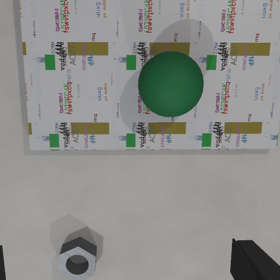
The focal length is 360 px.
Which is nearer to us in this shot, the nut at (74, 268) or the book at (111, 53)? The book.
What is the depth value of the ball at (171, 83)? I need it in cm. About 28.4 cm.
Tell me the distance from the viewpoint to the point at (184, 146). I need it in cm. About 35.8 cm.
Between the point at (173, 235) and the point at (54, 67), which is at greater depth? The point at (173, 235).
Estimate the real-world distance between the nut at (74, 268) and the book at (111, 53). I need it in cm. About 23.6 cm.
